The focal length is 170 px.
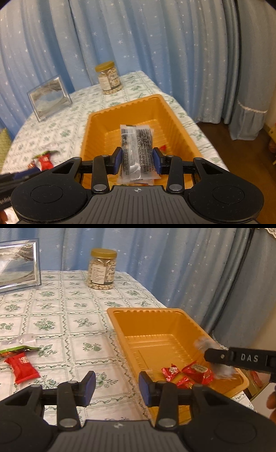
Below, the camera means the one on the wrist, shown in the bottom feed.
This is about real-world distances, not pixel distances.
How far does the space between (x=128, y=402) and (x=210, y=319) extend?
1.29 m

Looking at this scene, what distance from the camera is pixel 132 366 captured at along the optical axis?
0.805ft

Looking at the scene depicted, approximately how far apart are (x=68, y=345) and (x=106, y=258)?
353 millimetres

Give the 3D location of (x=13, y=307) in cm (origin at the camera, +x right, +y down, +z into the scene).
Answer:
(-34.0, -8.7, 36.7)

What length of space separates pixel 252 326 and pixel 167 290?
0.76 metres

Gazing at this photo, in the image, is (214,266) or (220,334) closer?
(214,266)

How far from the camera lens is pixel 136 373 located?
23.6 cm

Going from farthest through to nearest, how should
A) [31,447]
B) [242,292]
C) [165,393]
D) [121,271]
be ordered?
[242,292], [121,271], [165,393], [31,447]

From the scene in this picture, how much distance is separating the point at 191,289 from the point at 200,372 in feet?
3.56

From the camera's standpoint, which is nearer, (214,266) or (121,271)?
(121,271)

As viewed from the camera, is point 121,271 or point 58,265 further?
point 121,271

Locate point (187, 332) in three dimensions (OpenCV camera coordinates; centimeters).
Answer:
(12.6, -1.8, 41.8)

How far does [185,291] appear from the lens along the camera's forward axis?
4.112 ft

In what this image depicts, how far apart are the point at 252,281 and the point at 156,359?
107.4cm

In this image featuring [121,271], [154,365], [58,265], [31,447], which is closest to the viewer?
[31,447]

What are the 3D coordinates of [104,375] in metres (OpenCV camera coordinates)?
(-0.060, 0.065, 0.297)

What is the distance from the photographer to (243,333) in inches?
45.47

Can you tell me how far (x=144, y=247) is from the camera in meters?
0.87

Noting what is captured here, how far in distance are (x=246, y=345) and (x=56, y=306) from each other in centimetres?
141.5

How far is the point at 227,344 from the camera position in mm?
1255

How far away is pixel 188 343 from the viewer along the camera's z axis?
41.0cm

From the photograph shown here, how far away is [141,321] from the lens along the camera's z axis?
15.79 inches

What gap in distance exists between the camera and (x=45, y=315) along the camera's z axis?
0.38m
